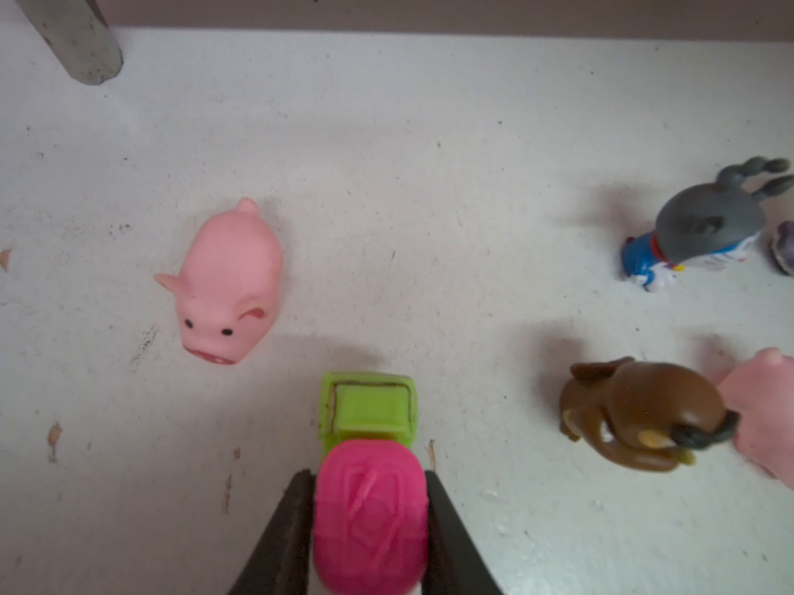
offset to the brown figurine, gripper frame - 8 cm to the right, then 2 cm up, then 1 cm forward
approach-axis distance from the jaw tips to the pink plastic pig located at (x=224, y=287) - 3 cm
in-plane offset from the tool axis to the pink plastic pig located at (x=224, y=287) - 4 cm to the left, then 4 cm up
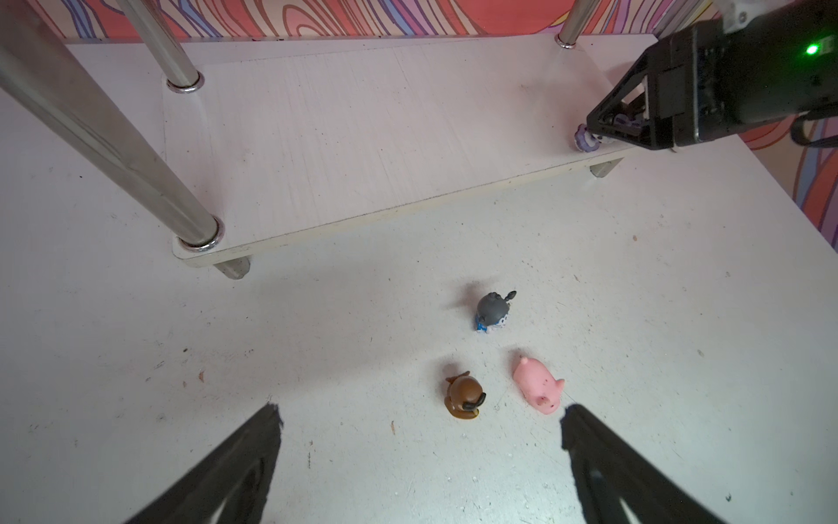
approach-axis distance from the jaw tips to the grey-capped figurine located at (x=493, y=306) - 15 cm
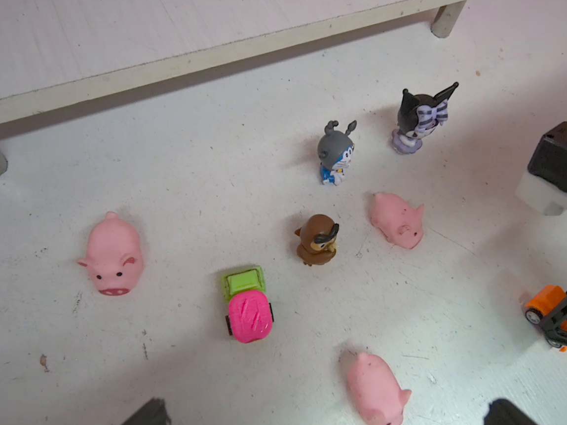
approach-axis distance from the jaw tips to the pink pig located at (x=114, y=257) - 12 cm
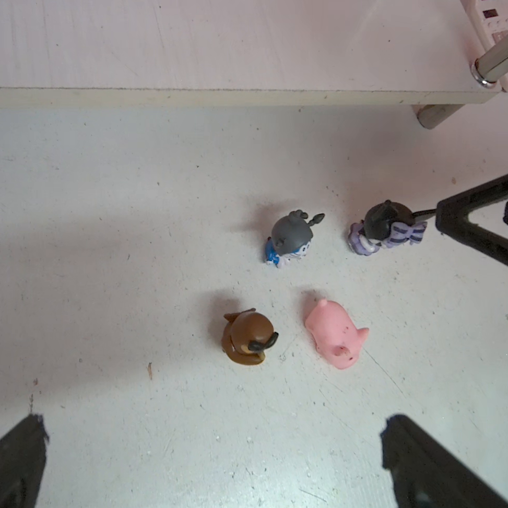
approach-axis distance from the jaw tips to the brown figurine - 10 cm
